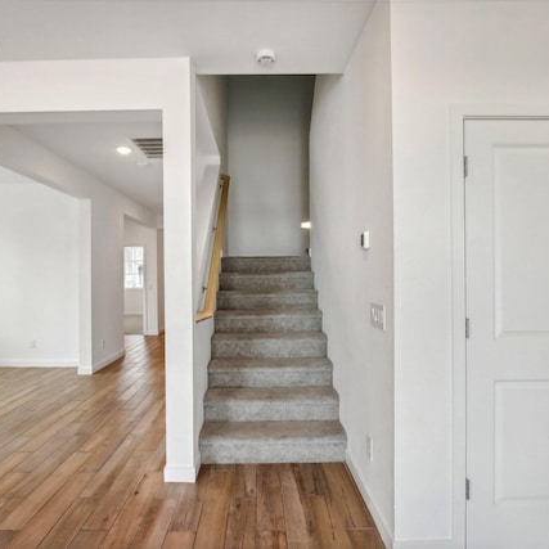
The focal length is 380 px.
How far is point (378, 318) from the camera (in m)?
1.886
